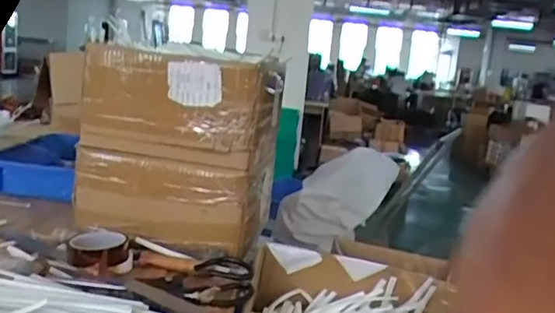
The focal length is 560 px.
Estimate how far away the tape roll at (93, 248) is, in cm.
91.3
